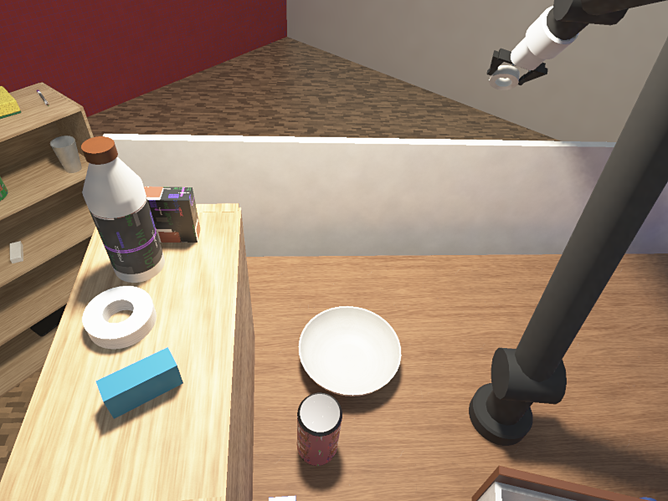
the block located at column 139, row 382 camera depth:
0.426m.
the bowl located at column 349, row 350 camera depth:
0.885m.
the bottle located at column 120, row 212 camera depth:
0.478m.
the can located at column 318, row 428 camera depth:
0.655m.
the spot at column 289, row 497 camera depth:
0.656m.
